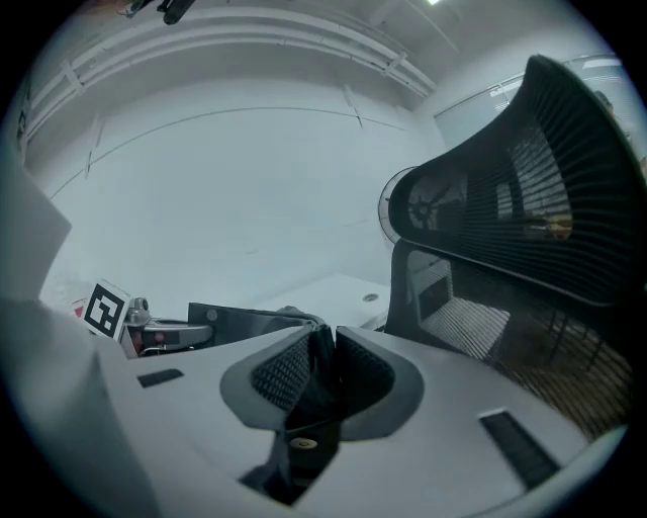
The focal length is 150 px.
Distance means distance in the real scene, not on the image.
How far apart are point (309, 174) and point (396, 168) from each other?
3.512ft

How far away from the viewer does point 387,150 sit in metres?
1.435

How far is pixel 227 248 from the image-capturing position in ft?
2.822

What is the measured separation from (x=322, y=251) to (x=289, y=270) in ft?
0.936

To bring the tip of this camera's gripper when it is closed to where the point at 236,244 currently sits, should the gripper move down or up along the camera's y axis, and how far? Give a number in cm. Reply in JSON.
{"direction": "up", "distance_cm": 12.3}

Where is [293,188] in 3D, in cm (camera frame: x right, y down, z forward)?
(-22.9, -47.7, 102.8)

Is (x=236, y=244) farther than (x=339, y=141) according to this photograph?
No

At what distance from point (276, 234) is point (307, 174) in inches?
20.19

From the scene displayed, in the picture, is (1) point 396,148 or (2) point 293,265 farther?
(1) point 396,148

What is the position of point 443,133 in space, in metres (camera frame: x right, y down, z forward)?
(1.721, -1.794, 1.535)

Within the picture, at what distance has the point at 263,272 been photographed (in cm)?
95.9

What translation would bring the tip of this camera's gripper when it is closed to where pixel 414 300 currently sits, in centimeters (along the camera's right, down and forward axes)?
(21.9, 5.5, 21.8)

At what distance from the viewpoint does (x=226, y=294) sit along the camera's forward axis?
2.824 ft

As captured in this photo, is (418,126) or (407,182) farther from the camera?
(418,126)

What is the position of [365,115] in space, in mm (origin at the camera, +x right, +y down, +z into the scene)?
(439, -1544, 1311)

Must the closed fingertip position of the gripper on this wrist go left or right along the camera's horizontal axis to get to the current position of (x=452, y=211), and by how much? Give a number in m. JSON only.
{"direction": "right", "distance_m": 0.199}

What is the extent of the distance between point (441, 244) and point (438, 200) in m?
0.073

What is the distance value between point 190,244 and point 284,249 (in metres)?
0.607

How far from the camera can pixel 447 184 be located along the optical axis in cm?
18.9

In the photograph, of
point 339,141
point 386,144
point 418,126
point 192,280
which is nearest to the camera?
point 192,280

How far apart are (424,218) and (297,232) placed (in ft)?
2.937

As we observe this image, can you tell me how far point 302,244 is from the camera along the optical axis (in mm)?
1072

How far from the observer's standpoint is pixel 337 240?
1.190m

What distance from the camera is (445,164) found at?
187mm

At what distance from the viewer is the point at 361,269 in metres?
1.295

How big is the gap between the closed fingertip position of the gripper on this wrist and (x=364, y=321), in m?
0.424

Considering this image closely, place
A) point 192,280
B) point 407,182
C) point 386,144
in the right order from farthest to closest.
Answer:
point 386,144
point 192,280
point 407,182
